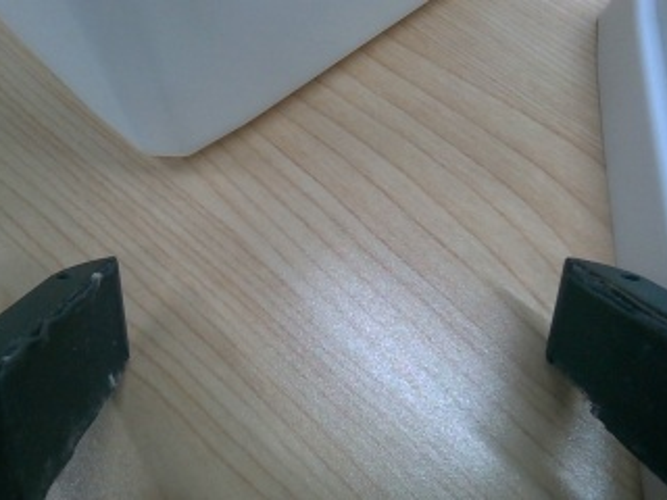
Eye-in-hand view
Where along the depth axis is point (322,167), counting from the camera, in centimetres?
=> 12.2 centimetres
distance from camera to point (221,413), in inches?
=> 3.7 inches
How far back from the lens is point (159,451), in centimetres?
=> 8.9 centimetres
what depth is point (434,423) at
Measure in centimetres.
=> 9.5 centimetres
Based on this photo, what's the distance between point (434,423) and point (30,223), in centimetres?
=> 10.8 centimetres
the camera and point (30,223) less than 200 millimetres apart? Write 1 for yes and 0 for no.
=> 1
